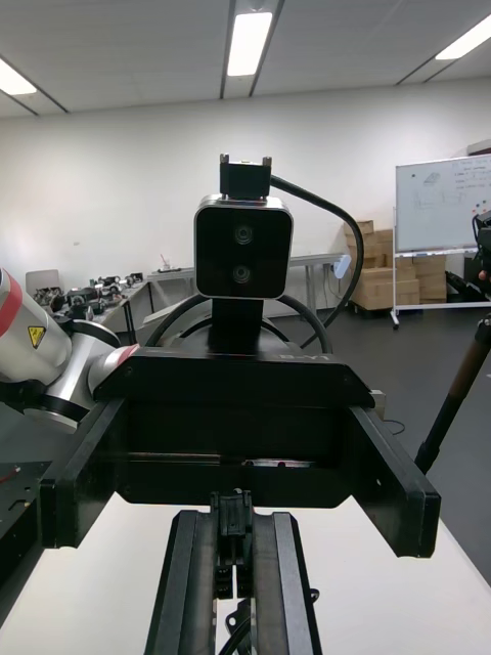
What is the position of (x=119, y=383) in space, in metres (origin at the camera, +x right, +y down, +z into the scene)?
(-0.046, 0.021, 0.154)

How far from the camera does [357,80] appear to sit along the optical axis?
175.87 inches

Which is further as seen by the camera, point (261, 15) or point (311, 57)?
point (311, 57)

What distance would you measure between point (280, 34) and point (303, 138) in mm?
1514

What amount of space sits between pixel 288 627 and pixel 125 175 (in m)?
5.20

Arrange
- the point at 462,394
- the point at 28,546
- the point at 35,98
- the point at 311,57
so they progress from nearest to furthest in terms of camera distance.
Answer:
the point at 462,394 → the point at 28,546 → the point at 311,57 → the point at 35,98

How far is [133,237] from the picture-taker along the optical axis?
4869 mm

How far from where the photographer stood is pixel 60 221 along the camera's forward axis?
15.700 ft

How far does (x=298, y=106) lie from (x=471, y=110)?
6.861ft

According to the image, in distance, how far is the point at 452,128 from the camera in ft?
15.76

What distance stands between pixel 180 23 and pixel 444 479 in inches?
139.04

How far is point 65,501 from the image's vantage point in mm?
105

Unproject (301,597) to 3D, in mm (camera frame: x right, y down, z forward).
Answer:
(12, 53, 78)

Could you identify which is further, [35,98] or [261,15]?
[35,98]

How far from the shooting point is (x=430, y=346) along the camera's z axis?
12.299ft

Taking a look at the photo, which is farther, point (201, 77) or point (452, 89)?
point (452, 89)

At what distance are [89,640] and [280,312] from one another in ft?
15.85

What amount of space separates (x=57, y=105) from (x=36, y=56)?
3.754ft

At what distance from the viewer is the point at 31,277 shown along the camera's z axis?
4714 millimetres

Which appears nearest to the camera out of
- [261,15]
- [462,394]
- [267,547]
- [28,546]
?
[267,547]

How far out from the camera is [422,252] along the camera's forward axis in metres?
4.40

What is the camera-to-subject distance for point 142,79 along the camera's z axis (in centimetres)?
389.9

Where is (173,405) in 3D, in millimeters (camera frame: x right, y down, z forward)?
(-26, 30, 158)
